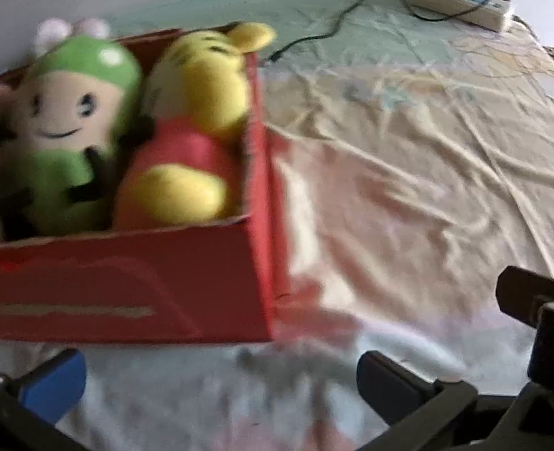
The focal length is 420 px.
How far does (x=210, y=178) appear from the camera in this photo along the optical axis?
18.4 cm

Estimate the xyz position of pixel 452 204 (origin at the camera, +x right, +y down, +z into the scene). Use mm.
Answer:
(148, -19, 332)

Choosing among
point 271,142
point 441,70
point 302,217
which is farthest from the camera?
point 441,70

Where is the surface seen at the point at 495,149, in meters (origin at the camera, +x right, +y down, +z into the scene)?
(0.216, -0.076, 0.369)

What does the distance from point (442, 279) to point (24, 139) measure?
0.297 m

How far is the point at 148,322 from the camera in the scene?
0.243 metres

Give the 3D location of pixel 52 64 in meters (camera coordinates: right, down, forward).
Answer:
(-0.127, -0.097, 0.207)

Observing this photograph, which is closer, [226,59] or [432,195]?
[226,59]

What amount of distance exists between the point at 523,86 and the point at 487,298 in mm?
305

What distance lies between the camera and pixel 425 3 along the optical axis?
538mm

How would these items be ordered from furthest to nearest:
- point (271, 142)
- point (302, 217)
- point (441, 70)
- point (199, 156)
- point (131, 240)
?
point (441, 70)
point (271, 142)
point (302, 217)
point (199, 156)
point (131, 240)

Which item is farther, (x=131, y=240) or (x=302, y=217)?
(x=302, y=217)

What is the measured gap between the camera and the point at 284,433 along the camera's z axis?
235 millimetres

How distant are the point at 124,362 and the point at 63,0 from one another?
0.654 meters

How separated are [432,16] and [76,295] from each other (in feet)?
1.919

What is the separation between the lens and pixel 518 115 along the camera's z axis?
39.8 cm

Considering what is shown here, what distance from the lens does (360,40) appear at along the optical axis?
0.496 meters

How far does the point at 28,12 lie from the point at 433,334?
794mm

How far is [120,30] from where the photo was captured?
1.910ft

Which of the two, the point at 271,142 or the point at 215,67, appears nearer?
the point at 215,67

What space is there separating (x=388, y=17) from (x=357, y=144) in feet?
0.935

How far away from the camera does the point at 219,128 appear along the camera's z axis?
0.706 ft

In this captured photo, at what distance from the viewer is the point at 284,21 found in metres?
0.541
